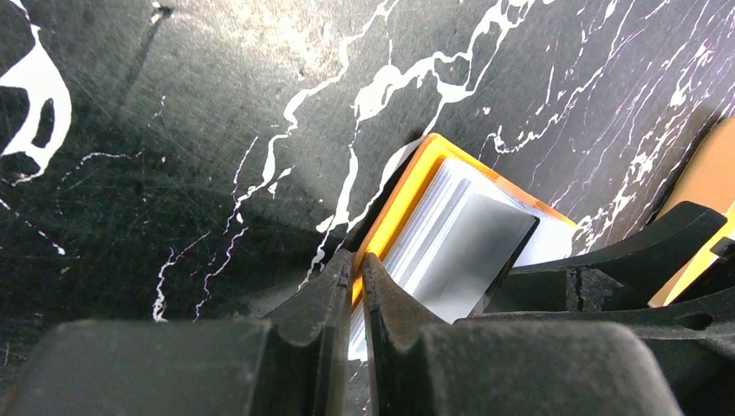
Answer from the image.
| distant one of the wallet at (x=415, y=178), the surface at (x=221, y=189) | The wallet at (x=415, y=178). |
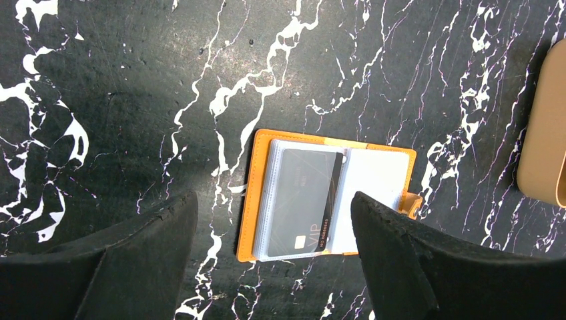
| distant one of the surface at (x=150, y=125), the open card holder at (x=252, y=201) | The open card holder at (x=252, y=201). |
